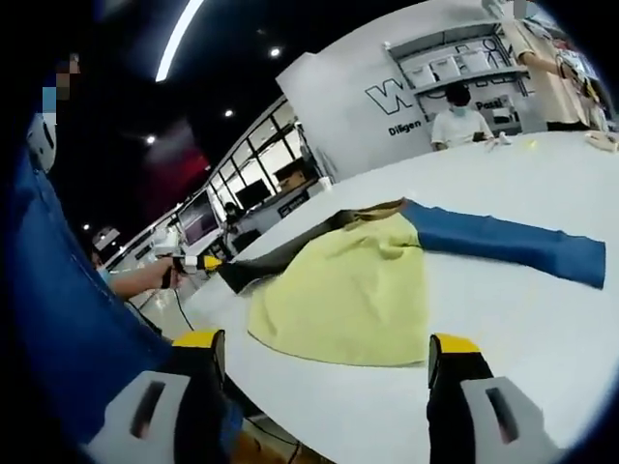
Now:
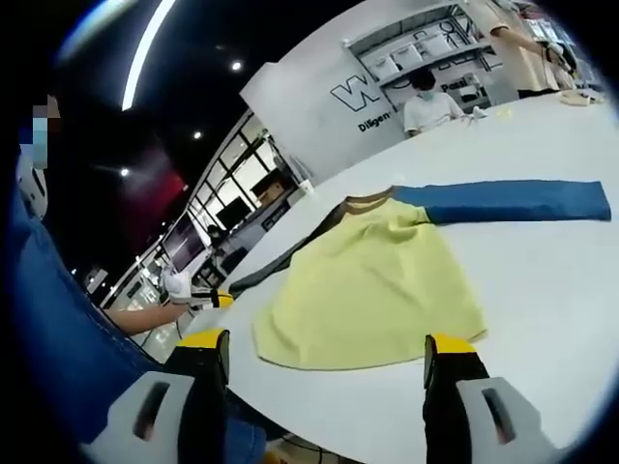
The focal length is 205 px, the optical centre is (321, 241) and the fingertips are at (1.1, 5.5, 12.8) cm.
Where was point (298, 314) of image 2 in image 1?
[285, 303]
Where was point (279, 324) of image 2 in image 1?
[267, 307]
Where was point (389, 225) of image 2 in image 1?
[380, 242]
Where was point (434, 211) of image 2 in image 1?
[426, 237]
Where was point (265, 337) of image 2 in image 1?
[255, 315]
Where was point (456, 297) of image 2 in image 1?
[410, 324]
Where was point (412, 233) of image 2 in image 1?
[398, 254]
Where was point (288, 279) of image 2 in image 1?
[285, 270]
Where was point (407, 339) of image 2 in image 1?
[360, 348]
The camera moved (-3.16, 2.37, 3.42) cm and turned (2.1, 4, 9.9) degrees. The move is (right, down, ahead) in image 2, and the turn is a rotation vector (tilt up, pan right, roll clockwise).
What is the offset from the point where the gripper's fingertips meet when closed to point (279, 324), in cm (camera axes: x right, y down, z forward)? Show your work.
Match in image 1: (267, 307)
Lens distortion: small
With the camera's turn undone = (267, 307) rotated by (-2.1, -4, -9.9) degrees = (264, 327)
Parallax in x = 264 − 279 = -15 px
Pixels from centre = 264 − 321 = -57 px
Depth = (focal length × move right − pixels from centre × move ahead) ÷ parallax = (205 × (-3.16) − (-57) × 3.42) ÷ (-15) = (-647.8 − (-194.94)) ÷ (-15) = -452.86 ÷ (-15) = 30.2 cm
Right of the camera ≈ -6.8 cm
Down from the camera ≈ 13.1 cm
Offset = (right, down, depth) − fingertips = (-6.8, 13.1, 30.2) − (1.1, 5.5, 12.8) = (-7.9, 7.6, 17.4) cm
Between the fingers? no
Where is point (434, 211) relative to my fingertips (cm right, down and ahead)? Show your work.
Match in image 1: (426, 237)
Lens distortion: too large to triangulate
Depth by eye ≈ 27.0 cm
Right of the camera ≈ 16.8 cm
Down from the camera ≈ -4.6 cm
Offset = (right, down, depth) − fingertips = (16.8, -4.6, 27.0) − (1.1, 5.5, 12.8) = (15.7, -10.1, 14.2) cm
Between the fingers? no
